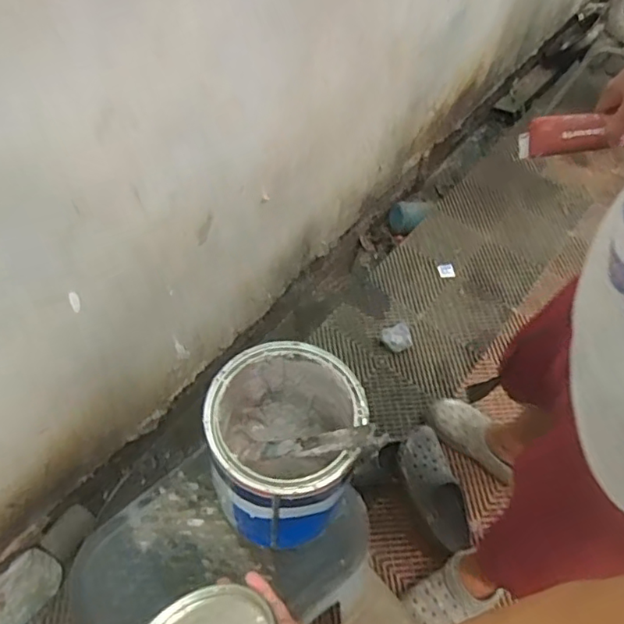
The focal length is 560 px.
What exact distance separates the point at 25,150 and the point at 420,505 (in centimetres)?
103.5

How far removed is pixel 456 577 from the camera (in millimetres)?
1192

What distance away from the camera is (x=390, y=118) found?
5.348 feet

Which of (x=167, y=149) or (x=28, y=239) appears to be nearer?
(x=28, y=239)

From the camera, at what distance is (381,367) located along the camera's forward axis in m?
1.515

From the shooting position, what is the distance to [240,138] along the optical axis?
43.69 inches

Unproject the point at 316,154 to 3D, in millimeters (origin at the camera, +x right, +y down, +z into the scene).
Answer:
(10, -399, 1390)

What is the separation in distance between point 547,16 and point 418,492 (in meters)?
2.051

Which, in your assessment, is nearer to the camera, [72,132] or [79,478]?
[72,132]

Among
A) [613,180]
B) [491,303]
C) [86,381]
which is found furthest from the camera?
[613,180]

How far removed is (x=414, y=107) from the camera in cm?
172.7

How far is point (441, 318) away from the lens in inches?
64.66

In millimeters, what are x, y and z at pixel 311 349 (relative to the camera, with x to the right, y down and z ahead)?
(-1, 40, 626)

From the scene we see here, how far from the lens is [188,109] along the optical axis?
0.934m

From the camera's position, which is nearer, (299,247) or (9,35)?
(9,35)

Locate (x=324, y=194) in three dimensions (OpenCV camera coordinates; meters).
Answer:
(0.034, -0.332, 1.548)

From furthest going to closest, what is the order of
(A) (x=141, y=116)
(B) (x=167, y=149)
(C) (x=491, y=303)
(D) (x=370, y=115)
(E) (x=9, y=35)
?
1. (C) (x=491, y=303)
2. (D) (x=370, y=115)
3. (B) (x=167, y=149)
4. (A) (x=141, y=116)
5. (E) (x=9, y=35)

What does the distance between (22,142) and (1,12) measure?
0.158 meters

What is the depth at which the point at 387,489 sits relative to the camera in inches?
51.36

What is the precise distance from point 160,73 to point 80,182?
8.21 inches

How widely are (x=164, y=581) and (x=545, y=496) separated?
47.8 centimetres

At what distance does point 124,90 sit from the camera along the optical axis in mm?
799

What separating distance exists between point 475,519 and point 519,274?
762 millimetres
